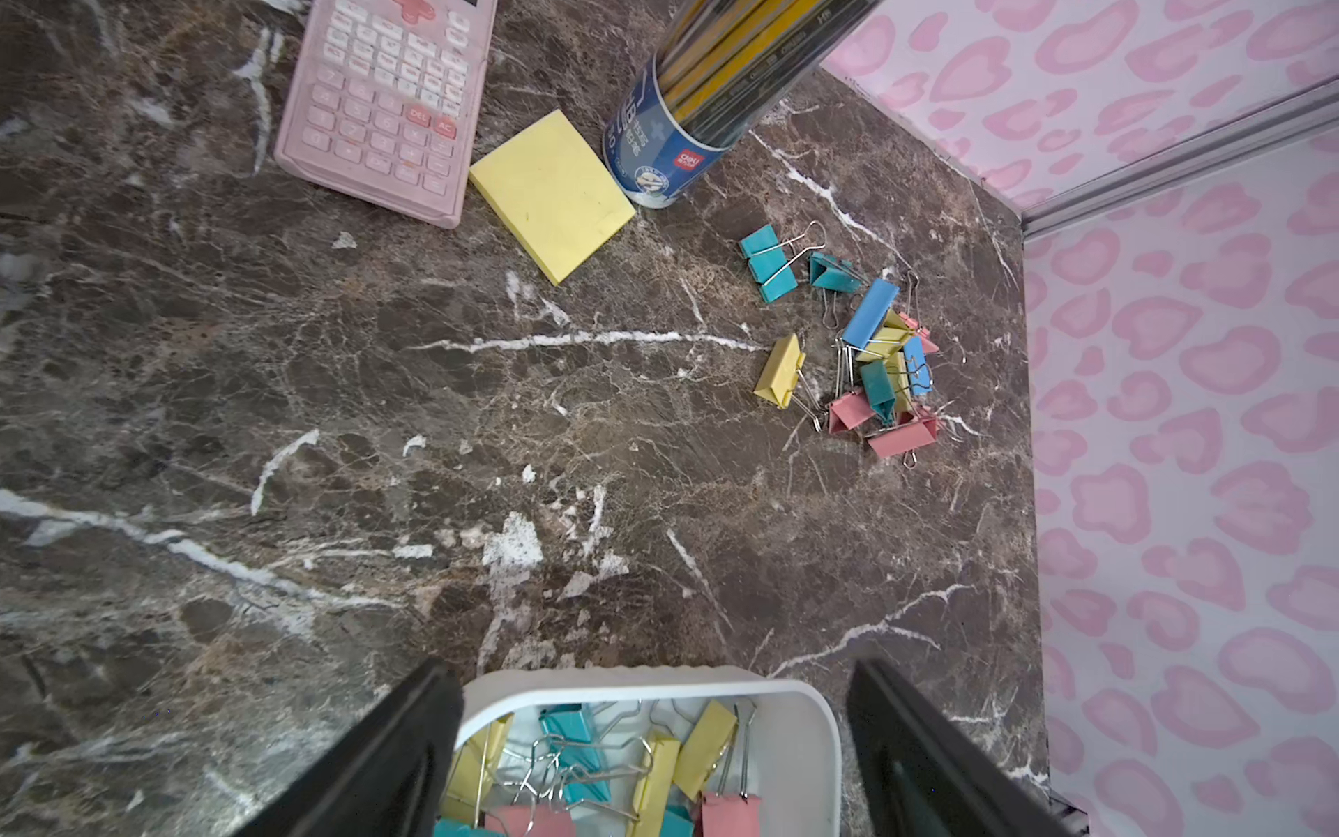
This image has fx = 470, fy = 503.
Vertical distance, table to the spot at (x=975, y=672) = 0.000 m.
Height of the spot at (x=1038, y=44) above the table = 0.104 m.
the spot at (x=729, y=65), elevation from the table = 0.114 m.
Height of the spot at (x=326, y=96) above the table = 0.017 m.
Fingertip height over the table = 0.186 m.
